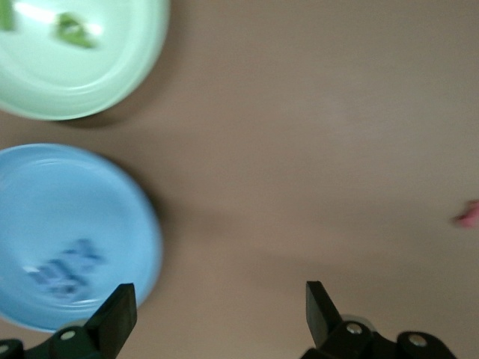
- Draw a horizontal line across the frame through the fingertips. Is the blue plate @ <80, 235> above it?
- Yes.
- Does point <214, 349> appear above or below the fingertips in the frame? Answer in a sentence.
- Point <214, 349> appears below the fingertips in the frame.
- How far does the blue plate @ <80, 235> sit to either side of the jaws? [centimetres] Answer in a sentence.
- To line the gripper up with the blue plate @ <80, 235>, it needs to move 15.7 cm to the left.
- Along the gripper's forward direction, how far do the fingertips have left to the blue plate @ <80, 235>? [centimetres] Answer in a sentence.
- The approach depth from the fingertips to the blue plate @ <80, 235> is about 14.0 cm.
